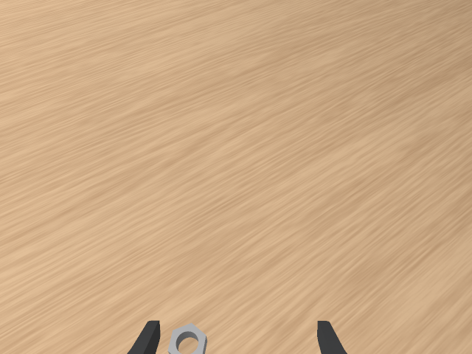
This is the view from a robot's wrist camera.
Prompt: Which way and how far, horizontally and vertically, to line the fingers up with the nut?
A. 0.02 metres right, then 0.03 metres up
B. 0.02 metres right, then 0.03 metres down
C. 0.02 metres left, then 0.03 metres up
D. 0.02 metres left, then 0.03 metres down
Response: D.

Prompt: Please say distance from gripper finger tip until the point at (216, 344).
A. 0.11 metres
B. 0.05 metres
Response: B.

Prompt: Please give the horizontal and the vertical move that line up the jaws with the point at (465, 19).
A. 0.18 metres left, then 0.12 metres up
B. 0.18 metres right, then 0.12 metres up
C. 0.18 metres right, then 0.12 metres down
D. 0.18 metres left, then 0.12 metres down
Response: B.

